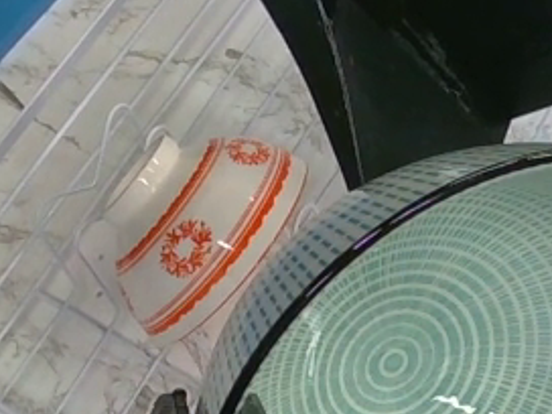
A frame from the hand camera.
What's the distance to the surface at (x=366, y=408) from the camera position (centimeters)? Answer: Around 16.1 centimeters
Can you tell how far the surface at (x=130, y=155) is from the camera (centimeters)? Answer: Around 47.8 centimeters
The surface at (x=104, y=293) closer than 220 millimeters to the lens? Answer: No
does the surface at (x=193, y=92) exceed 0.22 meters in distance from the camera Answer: Yes
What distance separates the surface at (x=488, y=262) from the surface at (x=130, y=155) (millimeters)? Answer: Around 349 millimeters
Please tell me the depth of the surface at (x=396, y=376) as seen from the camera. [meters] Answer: Around 0.163 meters
